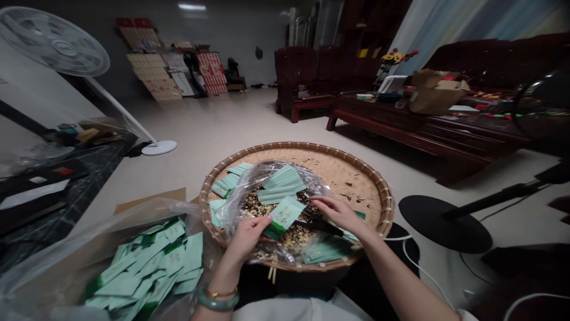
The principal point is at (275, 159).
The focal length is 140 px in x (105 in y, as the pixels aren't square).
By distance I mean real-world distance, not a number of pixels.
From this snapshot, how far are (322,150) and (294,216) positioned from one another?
0.534 m

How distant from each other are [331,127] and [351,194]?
153.6 centimetres

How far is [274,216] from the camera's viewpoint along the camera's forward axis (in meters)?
0.315

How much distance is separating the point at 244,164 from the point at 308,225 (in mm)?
464

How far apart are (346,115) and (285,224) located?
65.96 inches

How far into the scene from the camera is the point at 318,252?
0.329 meters

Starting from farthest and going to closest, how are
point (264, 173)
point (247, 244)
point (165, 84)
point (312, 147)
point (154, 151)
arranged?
1. point (165, 84)
2. point (154, 151)
3. point (312, 147)
4. point (264, 173)
5. point (247, 244)

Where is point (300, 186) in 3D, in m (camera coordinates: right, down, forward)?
(0.079, 0.111, 0.435)

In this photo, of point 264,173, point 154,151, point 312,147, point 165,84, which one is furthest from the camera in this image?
point 165,84

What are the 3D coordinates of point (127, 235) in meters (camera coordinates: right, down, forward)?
(-0.591, 0.400, 0.554)

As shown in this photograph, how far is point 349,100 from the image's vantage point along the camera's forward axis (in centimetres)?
153.6

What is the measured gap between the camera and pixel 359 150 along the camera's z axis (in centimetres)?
161.3

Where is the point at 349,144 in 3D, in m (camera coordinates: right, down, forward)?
(0.925, -0.265, 1.728)

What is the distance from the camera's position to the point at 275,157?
2.575 ft

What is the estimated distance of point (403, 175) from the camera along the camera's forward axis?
1.232 m

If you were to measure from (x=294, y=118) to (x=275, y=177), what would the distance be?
1771mm

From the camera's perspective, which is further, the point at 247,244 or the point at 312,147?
the point at 312,147

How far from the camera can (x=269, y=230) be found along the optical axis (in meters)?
0.309

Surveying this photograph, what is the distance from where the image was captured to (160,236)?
0.529 meters

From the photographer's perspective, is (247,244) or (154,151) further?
(154,151)

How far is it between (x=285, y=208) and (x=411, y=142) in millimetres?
1414

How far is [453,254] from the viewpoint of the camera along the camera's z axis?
28.53 inches
